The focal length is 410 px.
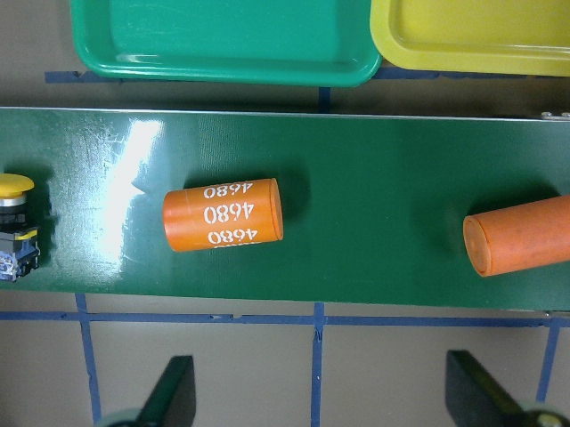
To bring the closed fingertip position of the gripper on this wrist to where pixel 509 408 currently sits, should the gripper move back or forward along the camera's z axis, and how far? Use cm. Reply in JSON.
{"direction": "back", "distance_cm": 5.1}

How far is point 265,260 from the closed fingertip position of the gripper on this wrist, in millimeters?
177

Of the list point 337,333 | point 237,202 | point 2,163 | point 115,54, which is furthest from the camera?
point 337,333

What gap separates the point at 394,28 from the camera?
33.6cm

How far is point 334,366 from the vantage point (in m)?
0.437

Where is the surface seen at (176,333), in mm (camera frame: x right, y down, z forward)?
(-115, 125, 434)

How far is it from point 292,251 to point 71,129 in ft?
0.630

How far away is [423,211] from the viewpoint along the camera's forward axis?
0.318m

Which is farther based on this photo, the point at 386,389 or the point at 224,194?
the point at 386,389

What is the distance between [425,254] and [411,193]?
0.051 meters

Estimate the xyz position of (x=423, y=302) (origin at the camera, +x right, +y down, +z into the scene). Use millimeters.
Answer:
(110, 72, 335)

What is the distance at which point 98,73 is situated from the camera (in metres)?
0.342

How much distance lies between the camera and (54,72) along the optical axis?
367 mm

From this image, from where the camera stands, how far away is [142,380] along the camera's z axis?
1.480 feet

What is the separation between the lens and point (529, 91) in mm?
357

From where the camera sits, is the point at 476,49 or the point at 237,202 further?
the point at 476,49

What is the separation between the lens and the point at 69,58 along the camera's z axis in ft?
1.194

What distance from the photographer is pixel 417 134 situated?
0.304 meters

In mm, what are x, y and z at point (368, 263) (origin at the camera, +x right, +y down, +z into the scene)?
(65, 40, 329)

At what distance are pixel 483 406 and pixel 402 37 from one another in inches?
11.98

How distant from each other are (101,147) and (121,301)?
0.181 m

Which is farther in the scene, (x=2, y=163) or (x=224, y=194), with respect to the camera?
(x=2, y=163)

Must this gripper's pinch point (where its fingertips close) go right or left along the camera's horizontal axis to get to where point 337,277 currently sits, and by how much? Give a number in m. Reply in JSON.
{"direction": "right", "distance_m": 0.029}

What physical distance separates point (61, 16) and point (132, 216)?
7.44 inches

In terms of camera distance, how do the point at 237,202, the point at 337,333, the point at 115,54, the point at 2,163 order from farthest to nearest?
the point at 337,333, the point at 115,54, the point at 2,163, the point at 237,202

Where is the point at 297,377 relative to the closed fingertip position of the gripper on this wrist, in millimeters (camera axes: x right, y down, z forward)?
(-1, 118, 282)

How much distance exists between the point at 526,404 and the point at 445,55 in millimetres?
371
